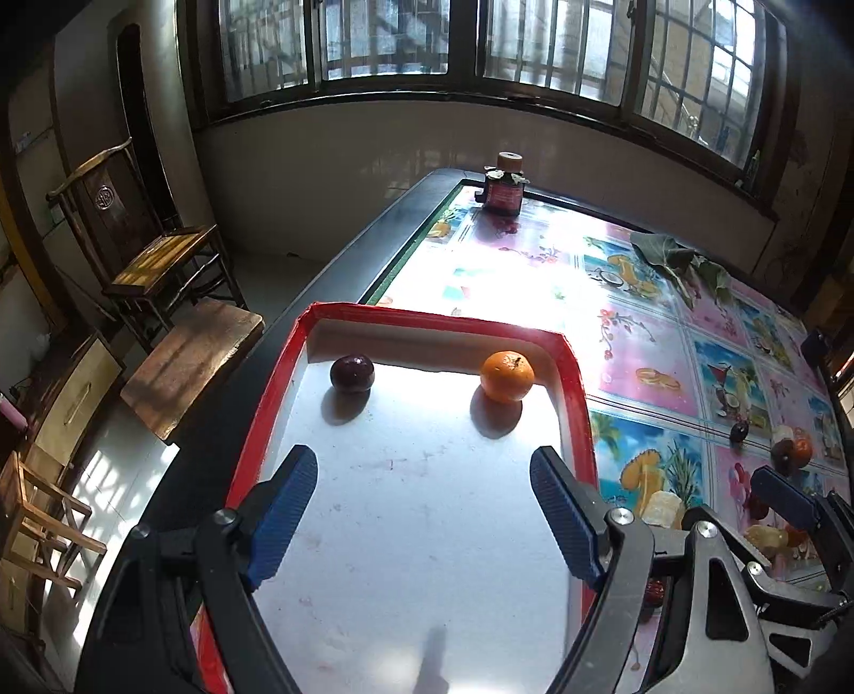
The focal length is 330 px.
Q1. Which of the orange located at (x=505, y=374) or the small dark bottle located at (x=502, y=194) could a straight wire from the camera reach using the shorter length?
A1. the orange

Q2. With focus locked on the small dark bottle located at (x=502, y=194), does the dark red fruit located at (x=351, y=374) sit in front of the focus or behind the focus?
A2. in front of the focus

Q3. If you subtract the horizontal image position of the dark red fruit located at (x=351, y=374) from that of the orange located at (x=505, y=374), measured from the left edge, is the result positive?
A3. yes

